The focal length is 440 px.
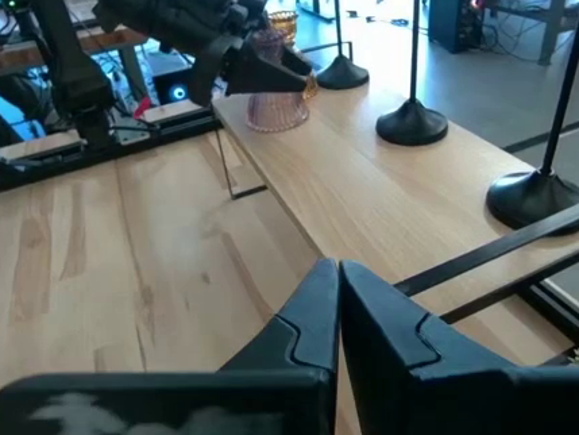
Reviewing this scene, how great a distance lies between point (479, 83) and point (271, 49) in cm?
282.9

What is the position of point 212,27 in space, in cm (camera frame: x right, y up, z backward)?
(-7.1, 17.7, -40.9)

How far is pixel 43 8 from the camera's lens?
24.21 inches

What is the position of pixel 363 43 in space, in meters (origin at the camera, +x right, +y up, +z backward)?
(0.618, 1.436, -3.589)

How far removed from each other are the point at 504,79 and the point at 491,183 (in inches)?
116.99

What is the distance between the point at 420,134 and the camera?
15.81 inches

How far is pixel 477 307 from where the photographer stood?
0.26 metres

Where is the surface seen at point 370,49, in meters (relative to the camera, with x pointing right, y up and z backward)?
(0.651, 1.344, -3.466)

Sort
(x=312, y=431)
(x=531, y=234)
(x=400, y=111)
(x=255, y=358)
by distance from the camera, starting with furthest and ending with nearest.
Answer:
(x=400, y=111)
(x=531, y=234)
(x=255, y=358)
(x=312, y=431)

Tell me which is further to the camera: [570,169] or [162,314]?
[570,169]

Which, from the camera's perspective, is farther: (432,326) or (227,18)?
(227,18)

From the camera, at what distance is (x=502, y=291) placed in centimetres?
26.2

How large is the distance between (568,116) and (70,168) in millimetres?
2530

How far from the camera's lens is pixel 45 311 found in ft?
1.64

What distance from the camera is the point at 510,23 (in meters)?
3.21

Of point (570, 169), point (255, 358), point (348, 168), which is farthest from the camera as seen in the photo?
point (570, 169)

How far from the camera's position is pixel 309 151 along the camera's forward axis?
1.363 feet

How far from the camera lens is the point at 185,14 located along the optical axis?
404 mm

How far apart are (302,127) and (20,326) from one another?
37.4 centimetres

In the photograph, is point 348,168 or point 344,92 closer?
point 348,168

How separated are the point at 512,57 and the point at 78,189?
3.34 meters

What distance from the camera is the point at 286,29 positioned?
0.48 m
